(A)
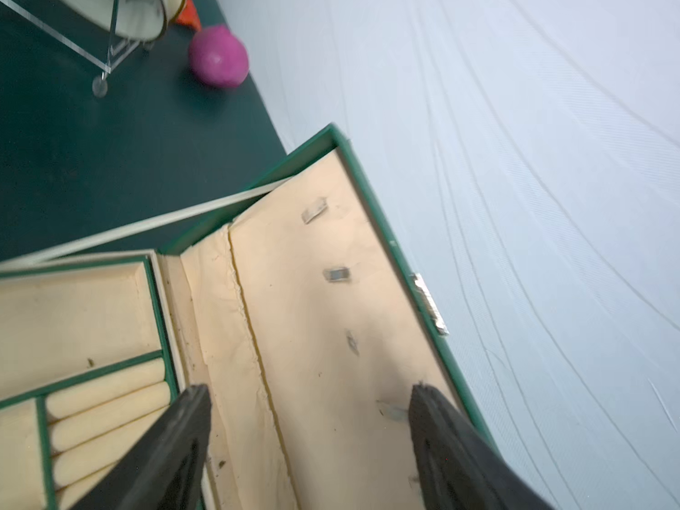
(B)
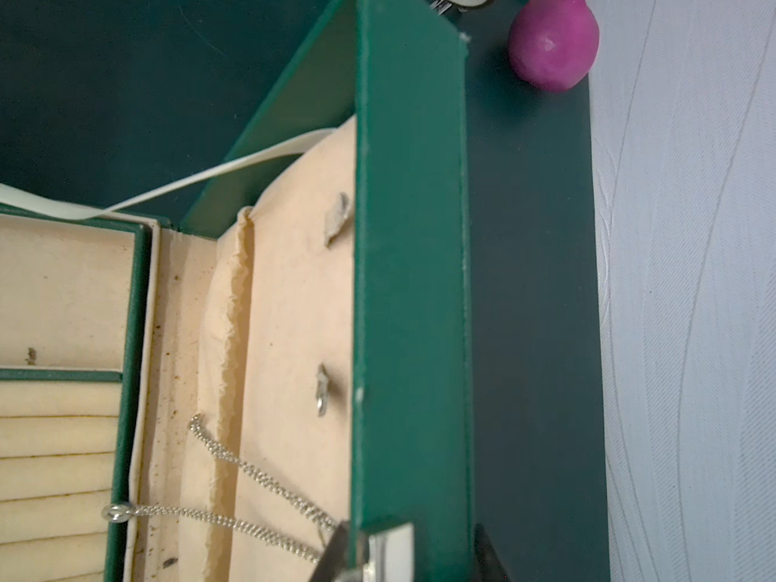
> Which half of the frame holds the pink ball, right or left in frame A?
left
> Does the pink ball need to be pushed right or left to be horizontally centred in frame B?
left
